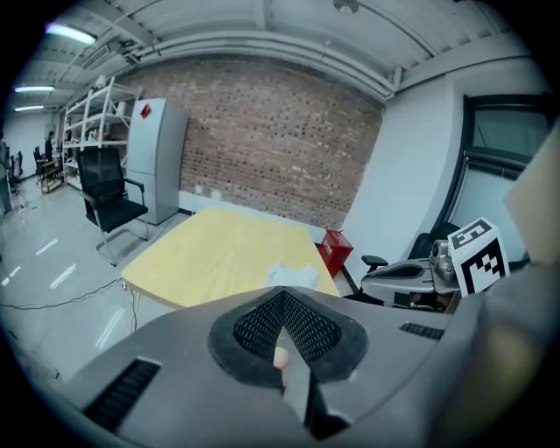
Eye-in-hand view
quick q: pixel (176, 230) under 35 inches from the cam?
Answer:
Yes.
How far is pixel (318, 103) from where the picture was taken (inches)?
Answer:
51.7 inches.
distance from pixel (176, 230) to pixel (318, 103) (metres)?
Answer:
1.990 metres.
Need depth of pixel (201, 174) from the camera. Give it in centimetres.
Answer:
163.4 centimetres.
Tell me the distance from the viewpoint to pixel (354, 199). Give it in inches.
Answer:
72.0 inches.
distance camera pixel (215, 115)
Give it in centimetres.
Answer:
132.5 centimetres.
